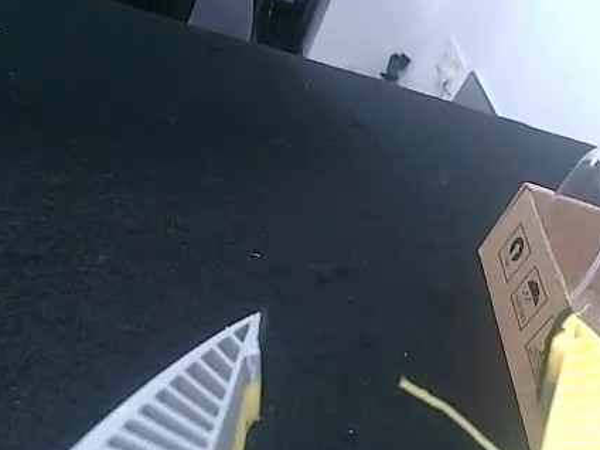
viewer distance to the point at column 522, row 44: 51.5in.
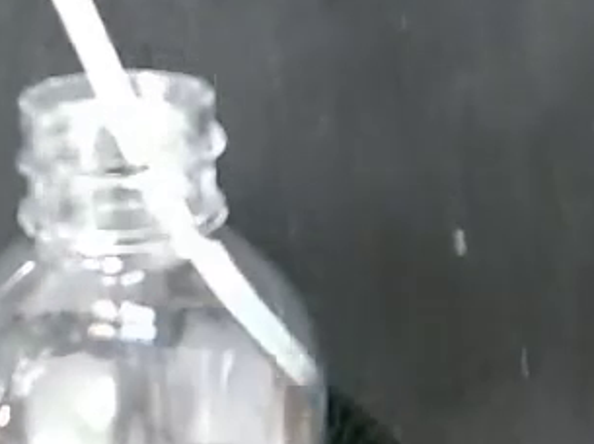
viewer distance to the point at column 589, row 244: 6.0in.
